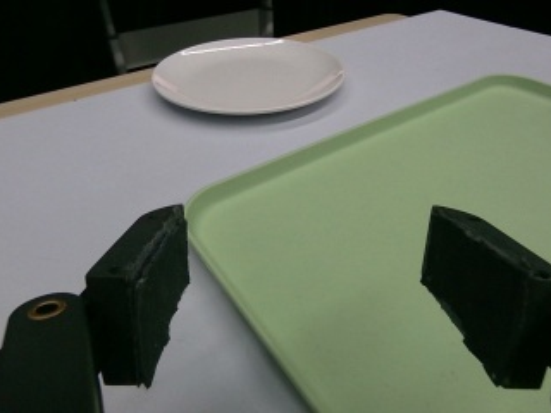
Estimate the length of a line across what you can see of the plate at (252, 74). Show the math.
True size ~ 20.1 cm
Edge pixels: (152, 76), (343, 76)
Size in pixels = 343 - 152 = 191 px
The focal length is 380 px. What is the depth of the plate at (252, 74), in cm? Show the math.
Depth = focal length * true size / size in pixels = 380 * 20.1 / 191 = 40.0 cm
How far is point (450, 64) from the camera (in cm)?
45.1
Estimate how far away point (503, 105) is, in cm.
35.7
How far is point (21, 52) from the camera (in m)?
1.195
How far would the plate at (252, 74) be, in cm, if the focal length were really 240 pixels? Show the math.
Depth = focal length * true size / size in pixels = 240 * 20.1 / 191 = 25.3 cm
